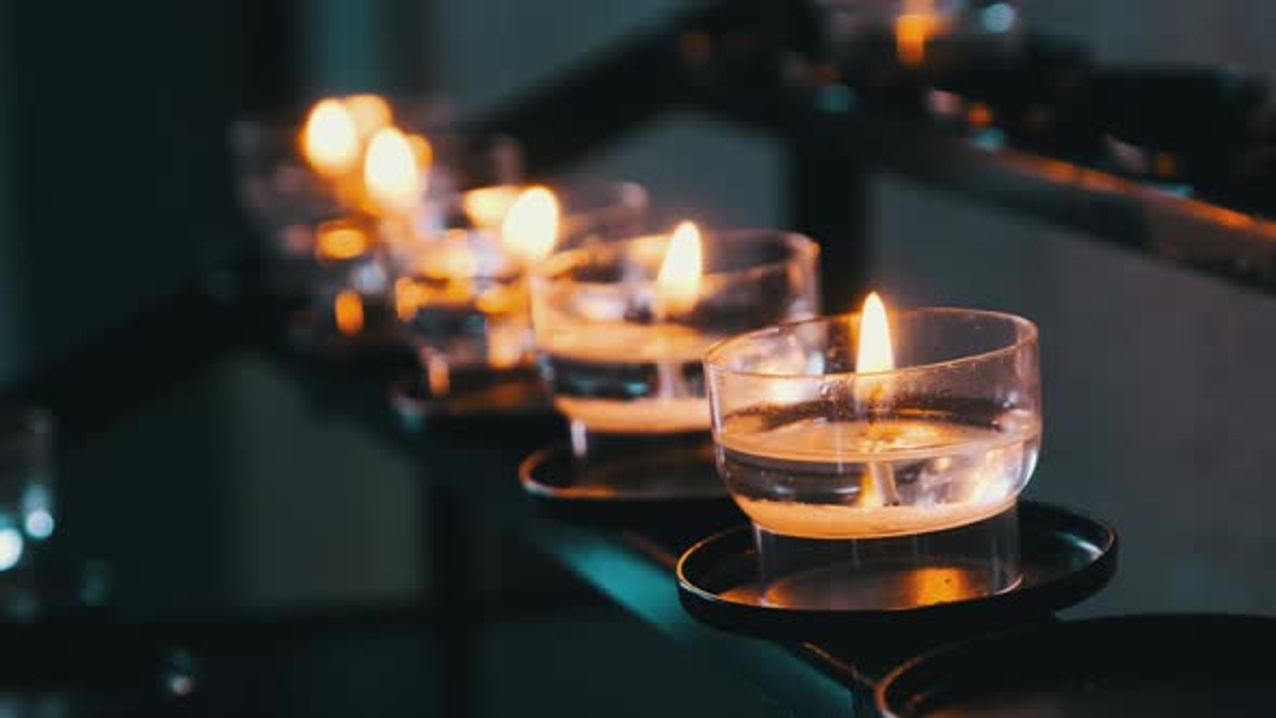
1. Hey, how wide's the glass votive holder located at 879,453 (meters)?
around 0.057 m
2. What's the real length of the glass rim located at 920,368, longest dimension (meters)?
around 0.061 m
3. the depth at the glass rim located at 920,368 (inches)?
around 22.7 in
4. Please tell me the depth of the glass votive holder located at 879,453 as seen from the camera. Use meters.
around 0.572 m
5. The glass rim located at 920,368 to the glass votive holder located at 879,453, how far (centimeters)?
around 1.7 cm
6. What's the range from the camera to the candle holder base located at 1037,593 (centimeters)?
around 56.9 cm
